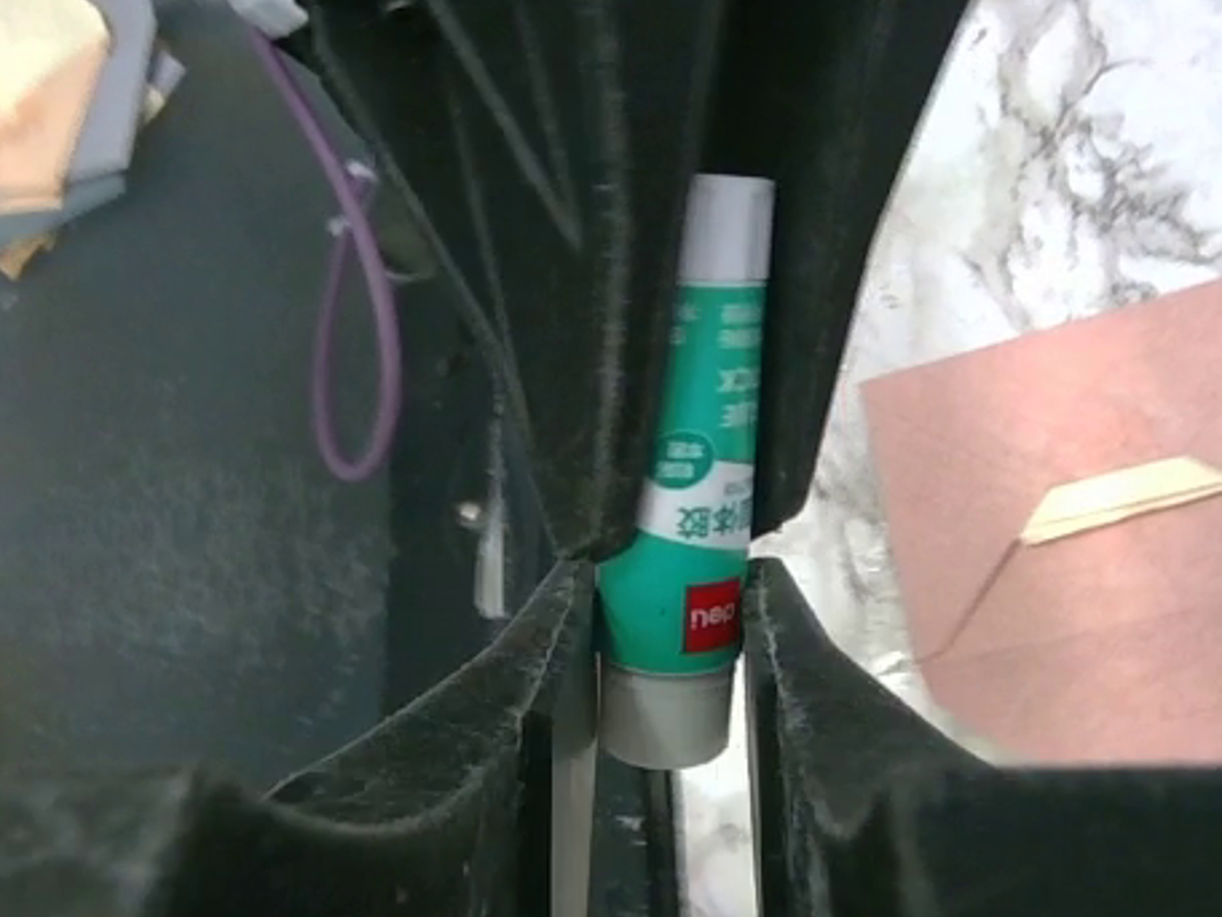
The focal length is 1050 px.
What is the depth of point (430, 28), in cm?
13.3
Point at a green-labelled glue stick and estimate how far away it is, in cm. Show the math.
Position in the image: (673, 585)
Endpoints: (655, 768), (708, 176)
Span in the image = √((708 - 655)² + (768 - 176)²) = 594 px
Physical span ≈ 7.2 cm
Distance from the camera = focal length · physical span / span in the image = 1050 · 7.2 / 594 = 12.7 cm
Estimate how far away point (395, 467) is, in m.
0.50
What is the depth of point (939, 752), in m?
0.08
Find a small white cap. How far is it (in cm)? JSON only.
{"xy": [660, 719], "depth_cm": 12.9}
